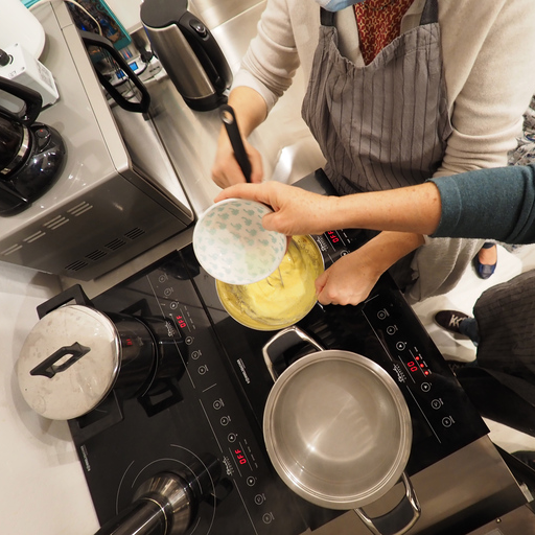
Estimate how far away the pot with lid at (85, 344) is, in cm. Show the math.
Edges: (108, 315), (48, 419)
Actual span ≈ 20.9 cm
Span in pixels = √((108 − 48)² + (419 − 315)²) = 120 px
Focal length ≈ 360 px
Depth = focal length × actual span / span in pixels = 360 × 20.9 / 120 = 62.7 cm
